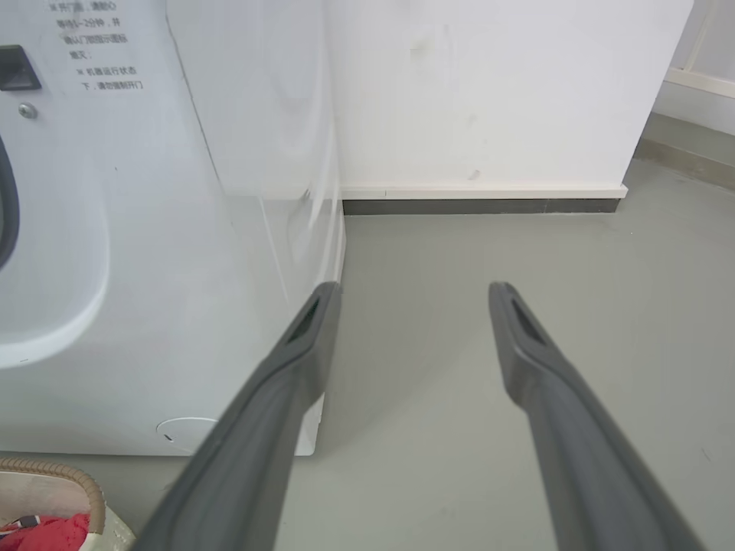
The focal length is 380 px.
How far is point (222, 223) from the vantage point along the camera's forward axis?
0.813 feet

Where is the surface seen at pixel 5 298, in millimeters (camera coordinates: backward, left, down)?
(-337, 303, 20)

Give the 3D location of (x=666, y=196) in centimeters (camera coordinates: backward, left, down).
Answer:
(-93.9, -81.6, -21.8)

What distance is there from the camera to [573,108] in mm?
723

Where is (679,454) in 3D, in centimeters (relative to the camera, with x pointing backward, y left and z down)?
(-47.5, -43.4, 25.3)

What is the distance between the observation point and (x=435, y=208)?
0.922 meters

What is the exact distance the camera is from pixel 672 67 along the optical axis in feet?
3.485

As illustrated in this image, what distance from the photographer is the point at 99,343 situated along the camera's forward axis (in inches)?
13.27

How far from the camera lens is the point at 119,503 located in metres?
0.497

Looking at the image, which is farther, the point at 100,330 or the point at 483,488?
the point at 483,488

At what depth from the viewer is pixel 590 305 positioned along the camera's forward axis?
2.242ft

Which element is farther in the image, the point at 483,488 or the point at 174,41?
the point at 483,488

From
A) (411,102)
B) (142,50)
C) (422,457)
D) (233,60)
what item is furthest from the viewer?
(411,102)

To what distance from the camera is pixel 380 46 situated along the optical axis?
27.27 inches

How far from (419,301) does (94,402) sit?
19.60 inches

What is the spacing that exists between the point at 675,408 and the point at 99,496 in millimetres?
733

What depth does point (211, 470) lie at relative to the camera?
0.211ft

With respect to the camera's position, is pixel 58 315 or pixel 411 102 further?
pixel 411 102

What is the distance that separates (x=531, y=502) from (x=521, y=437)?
0.084 m

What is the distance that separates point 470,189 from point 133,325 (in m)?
0.728

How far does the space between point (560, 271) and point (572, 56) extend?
416mm

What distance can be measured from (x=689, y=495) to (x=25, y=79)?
0.754 meters

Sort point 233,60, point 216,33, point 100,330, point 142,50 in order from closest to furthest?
point 142,50 < point 216,33 < point 233,60 < point 100,330
